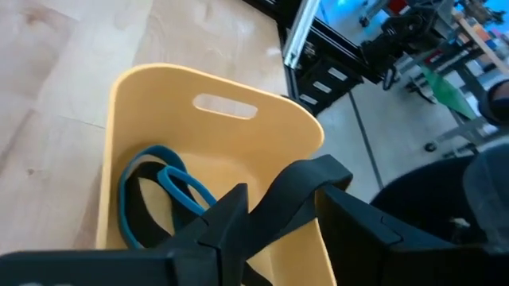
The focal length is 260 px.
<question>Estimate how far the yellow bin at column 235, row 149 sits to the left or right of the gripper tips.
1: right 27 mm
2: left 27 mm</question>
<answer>2</answer>
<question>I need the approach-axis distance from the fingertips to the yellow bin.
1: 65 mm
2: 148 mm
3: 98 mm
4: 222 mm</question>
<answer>3</answer>
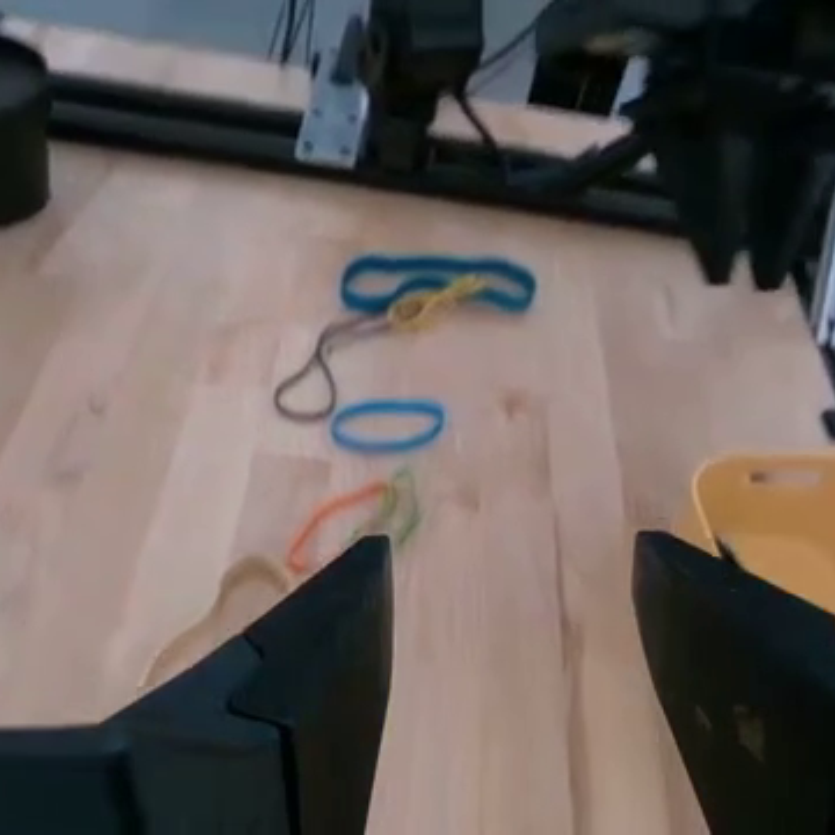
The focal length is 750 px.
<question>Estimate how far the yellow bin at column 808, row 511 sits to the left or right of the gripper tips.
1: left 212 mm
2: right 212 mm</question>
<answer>2</answer>
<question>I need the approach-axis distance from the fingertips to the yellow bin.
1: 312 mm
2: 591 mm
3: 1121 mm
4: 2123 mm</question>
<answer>1</answer>
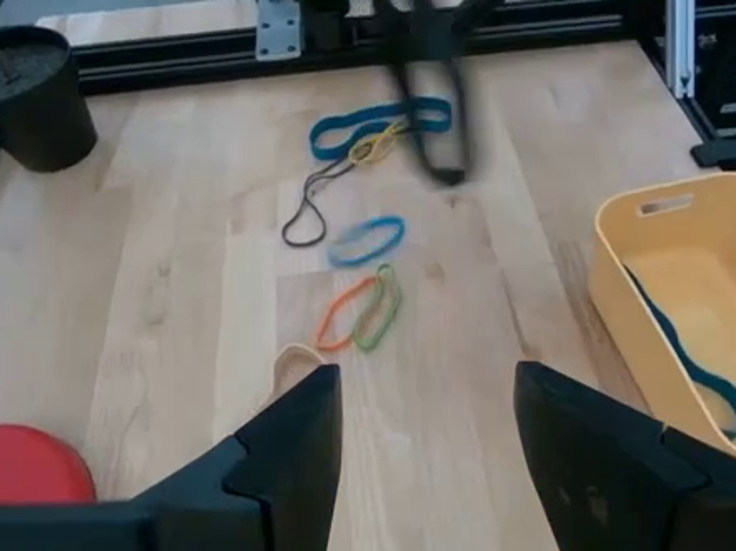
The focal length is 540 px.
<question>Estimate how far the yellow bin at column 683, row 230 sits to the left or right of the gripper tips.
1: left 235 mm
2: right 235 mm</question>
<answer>2</answer>
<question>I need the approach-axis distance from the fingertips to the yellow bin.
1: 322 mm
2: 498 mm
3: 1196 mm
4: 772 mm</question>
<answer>1</answer>
